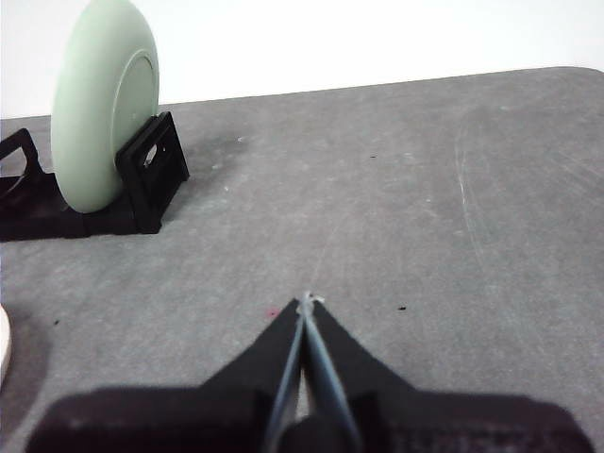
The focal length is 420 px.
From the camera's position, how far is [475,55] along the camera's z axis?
675 mm

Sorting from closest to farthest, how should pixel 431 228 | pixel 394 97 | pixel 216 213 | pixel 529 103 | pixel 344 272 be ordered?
pixel 344 272
pixel 431 228
pixel 216 213
pixel 529 103
pixel 394 97

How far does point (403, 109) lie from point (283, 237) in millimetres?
326

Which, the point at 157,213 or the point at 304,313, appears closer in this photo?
the point at 304,313

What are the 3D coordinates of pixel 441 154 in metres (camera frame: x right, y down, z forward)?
(0.145, -0.078, 0.469)

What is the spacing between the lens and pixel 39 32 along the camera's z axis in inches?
26.28

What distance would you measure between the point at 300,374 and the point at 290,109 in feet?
1.90

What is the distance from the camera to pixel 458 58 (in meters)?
0.68

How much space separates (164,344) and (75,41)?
0.22 m

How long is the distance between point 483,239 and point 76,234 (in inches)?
14.14

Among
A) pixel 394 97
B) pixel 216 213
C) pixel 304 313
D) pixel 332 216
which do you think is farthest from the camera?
pixel 394 97

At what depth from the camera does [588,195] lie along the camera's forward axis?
371mm

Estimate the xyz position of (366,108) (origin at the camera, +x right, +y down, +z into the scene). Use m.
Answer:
(0.083, -0.170, 0.617)

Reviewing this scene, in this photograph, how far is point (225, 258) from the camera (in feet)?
1.15

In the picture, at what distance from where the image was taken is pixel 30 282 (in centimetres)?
34.9

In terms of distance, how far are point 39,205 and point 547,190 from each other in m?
0.51

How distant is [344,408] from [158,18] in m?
0.72

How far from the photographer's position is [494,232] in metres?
0.34

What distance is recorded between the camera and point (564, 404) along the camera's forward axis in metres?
0.22

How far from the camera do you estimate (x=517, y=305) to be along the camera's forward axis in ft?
0.91

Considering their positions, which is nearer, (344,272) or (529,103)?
(344,272)

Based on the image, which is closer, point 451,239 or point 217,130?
point 451,239

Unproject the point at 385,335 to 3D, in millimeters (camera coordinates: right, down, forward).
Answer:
(48, 69, 268)
